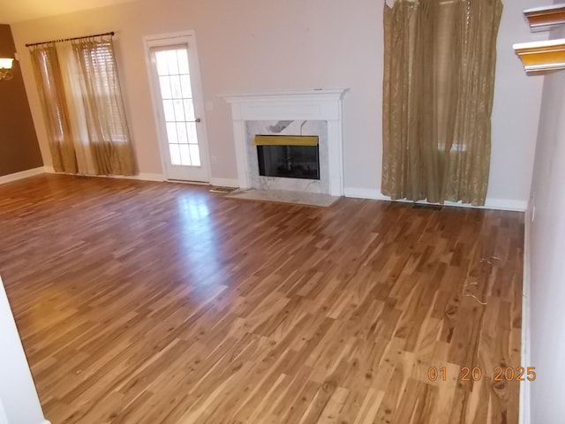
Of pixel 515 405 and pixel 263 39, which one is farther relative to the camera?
pixel 263 39

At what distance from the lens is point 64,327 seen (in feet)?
8.97

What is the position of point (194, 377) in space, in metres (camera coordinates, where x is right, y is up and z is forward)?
(-0.46, -0.87, 2.19)

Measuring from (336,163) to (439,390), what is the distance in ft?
11.1

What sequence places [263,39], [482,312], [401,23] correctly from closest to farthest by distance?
[482,312], [401,23], [263,39]

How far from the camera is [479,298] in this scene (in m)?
2.74

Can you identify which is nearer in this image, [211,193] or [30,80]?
[211,193]

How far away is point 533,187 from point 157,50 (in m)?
5.03

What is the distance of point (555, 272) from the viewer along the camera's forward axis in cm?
157

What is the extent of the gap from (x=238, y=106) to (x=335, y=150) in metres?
1.46

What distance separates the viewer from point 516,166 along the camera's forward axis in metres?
4.17

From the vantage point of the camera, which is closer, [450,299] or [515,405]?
[515,405]

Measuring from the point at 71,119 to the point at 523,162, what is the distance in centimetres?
662

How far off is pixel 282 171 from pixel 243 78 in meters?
1.31

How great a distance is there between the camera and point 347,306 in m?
2.75

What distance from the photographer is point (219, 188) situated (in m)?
5.91

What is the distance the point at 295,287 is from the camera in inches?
120

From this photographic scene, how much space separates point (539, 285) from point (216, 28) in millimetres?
4770

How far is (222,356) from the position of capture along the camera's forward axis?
2.35 metres

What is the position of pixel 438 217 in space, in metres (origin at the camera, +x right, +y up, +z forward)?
(1.58, -0.06, 4.24)

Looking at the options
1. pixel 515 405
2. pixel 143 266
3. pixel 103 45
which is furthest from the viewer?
pixel 103 45

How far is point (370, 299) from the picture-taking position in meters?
2.83

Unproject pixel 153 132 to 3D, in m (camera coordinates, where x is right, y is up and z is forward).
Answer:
(-1.98, 1.22, 6.41)
